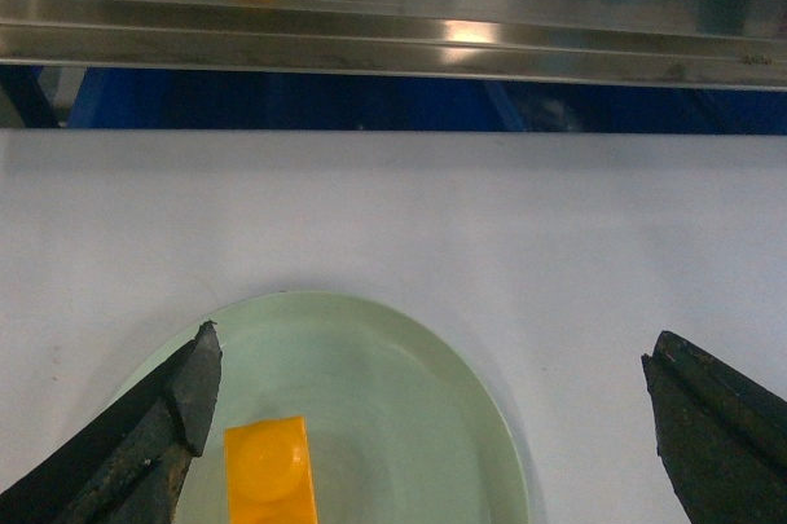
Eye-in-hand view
Where do I need to move, side to side and up and down, to be pointing at the yellow block at x=267, y=453? Use cm. Round it. Count right and down as positive.
(-5, 8)
Please estimate how far the green plate at x=417, y=462 lies ahead of the gripper tips along its pointing axis. Use cm. Round it.
8
From the wrist camera's point of view, how high or low is the green plate at x=417, y=462 relative to the gripper's aim? Use cm. Round it. Use signs: + is down.
14
What distance along the pointing axis separates the jaws from the yellow block at x=267, y=453? Use cm. Round it.
4
